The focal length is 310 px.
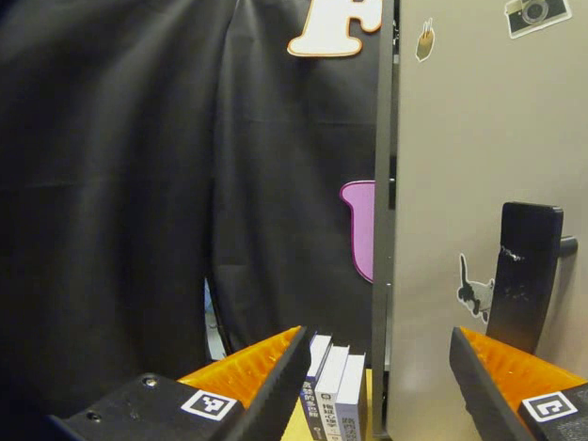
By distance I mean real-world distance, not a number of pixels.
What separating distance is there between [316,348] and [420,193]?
17.33 inches

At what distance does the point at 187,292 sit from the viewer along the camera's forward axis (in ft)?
2.11

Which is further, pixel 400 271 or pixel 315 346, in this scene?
pixel 315 346

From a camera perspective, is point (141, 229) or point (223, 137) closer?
point (141, 229)

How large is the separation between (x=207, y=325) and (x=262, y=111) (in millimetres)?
653

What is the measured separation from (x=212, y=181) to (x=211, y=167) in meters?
0.04

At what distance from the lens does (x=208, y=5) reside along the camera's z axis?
0.56 metres

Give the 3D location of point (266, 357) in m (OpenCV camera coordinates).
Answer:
(-0.016, 0.067, 0.120)

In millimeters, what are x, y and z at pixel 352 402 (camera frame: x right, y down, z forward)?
(64, 325, 386)

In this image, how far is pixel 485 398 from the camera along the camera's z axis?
2.75 inches

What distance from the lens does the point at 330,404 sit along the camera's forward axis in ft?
1.40

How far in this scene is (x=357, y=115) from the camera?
2.096ft

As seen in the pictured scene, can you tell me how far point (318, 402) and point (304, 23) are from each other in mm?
934

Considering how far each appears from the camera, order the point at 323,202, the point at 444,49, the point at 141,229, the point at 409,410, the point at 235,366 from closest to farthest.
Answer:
the point at 235,366 → the point at 444,49 → the point at 409,410 → the point at 141,229 → the point at 323,202

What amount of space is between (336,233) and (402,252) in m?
0.43

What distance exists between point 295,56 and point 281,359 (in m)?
0.74

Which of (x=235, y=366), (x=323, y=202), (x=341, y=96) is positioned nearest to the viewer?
(x=235, y=366)

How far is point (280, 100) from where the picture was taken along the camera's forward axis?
686 mm

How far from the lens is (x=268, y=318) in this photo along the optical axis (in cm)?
81.0

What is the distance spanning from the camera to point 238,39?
0.67 meters

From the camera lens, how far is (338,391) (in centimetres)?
42.3

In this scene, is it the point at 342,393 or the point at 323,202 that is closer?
the point at 342,393

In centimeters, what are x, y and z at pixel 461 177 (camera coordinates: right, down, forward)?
(11.9, -3.5, 18.9)
